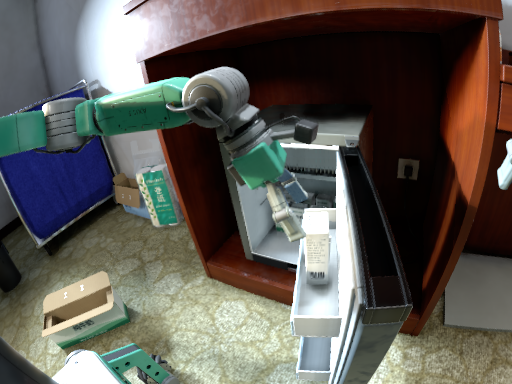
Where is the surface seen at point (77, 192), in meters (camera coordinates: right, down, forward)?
(-1.219, 0.003, 1.441)

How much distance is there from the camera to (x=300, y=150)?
938 mm

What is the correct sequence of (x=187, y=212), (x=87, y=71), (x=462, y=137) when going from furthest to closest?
(x=87, y=71) → (x=187, y=212) → (x=462, y=137)

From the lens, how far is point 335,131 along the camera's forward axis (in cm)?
56.3

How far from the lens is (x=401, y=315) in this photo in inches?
7.31

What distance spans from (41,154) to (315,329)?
1.71 m

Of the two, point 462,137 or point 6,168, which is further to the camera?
point 6,168

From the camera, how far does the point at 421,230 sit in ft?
2.99

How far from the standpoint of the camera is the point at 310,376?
17.30 inches

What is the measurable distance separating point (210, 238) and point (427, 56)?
3.458 feet

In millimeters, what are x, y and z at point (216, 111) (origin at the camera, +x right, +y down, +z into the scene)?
(-48, -98, 295)

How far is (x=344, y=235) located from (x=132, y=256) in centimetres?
122.6

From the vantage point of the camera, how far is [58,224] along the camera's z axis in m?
1.34

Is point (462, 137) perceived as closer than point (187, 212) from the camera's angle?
Yes

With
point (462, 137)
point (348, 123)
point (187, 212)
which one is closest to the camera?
point (462, 137)

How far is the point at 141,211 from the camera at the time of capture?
1555mm

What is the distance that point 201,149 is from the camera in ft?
2.91

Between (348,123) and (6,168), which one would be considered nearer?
(348,123)

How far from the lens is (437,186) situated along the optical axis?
2.372 feet

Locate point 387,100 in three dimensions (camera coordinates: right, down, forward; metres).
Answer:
(0.470, -0.327, 0.785)

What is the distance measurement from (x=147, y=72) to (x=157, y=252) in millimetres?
918

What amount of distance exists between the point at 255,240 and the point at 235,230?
243mm

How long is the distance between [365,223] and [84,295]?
1037mm
